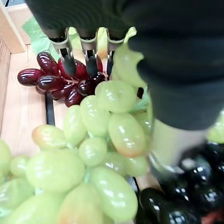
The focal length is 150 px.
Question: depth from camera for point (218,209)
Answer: 9.1 centimetres.

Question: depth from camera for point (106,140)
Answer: 9.7 centimetres.

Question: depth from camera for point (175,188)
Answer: 10.5 centimetres.

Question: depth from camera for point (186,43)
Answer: 4.5 centimetres.

